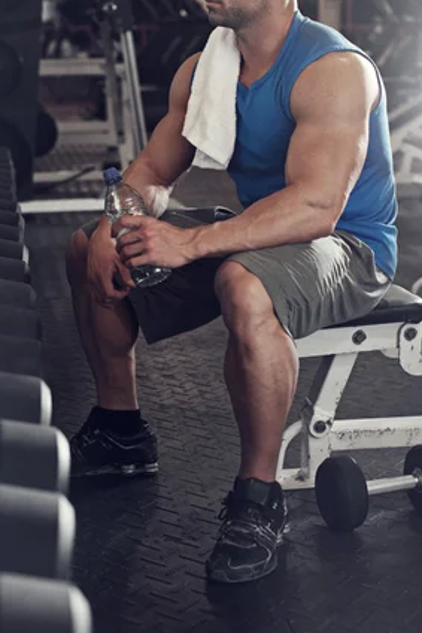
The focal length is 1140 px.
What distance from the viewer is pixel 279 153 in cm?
198

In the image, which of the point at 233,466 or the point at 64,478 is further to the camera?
the point at 233,466

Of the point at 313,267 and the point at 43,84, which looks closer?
the point at 313,267

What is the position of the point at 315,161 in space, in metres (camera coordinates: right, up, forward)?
(0.17, 0.25, 1.81)

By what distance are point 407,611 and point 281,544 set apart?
27 cm

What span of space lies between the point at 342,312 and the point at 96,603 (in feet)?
1.99

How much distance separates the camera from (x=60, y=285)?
3626mm

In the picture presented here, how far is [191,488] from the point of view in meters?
2.07

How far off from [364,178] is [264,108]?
21 cm

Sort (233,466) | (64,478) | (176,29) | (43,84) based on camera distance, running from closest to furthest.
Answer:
(64,478), (233,466), (176,29), (43,84)

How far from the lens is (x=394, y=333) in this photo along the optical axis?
198 centimetres

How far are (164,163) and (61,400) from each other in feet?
2.05

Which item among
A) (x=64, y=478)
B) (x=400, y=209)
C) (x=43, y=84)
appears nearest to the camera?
(x=64, y=478)

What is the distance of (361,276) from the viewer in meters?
1.91

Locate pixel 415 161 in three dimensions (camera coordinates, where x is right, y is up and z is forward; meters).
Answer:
(1.08, 0.82, 6.03)

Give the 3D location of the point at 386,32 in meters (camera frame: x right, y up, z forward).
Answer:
(1.36, 2.20, 8.79)

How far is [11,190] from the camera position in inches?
103

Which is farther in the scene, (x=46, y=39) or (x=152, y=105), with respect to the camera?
(x=46, y=39)

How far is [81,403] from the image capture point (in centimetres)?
249

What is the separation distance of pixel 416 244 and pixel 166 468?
2358mm

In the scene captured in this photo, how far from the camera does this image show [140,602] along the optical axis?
1.66 metres

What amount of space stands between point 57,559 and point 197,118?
120 cm

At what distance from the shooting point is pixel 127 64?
16.1 feet
